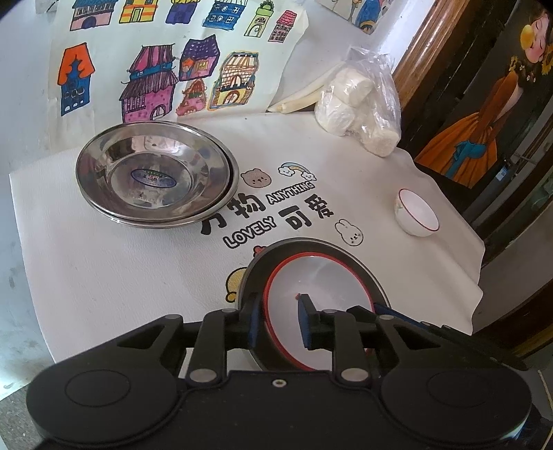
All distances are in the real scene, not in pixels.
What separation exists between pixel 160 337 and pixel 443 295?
14.62 inches

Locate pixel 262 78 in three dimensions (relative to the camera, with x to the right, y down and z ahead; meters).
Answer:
(-0.028, -0.272, 0.377)

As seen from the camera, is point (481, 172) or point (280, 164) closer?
point (280, 164)

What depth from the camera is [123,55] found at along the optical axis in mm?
191

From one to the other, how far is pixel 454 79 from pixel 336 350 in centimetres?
97.1

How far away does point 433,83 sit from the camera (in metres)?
0.599

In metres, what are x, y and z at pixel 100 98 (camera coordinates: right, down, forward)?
(-0.206, -0.161, 0.212)

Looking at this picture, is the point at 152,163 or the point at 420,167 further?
the point at 420,167

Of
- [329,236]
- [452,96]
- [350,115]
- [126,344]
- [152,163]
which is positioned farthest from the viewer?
[452,96]

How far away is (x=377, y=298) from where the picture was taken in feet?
0.617

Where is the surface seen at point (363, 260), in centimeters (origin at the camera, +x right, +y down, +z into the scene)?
(10.0, 2.5, 29.7)

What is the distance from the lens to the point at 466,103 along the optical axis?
26.94 inches

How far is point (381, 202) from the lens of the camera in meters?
0.403

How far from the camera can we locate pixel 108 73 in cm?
19.4

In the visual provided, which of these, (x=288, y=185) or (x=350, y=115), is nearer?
(x=288, y=185)

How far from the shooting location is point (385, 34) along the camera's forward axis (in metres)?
0.482

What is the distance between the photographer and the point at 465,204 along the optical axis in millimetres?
1280

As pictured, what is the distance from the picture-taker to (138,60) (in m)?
0.210

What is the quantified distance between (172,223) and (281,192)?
159mm

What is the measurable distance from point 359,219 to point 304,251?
0.619ft

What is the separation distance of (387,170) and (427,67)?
336 millimetres

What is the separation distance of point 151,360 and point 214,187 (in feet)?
0.664

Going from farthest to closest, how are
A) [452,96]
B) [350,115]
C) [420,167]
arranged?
[420,167], [452,96], [350,115]
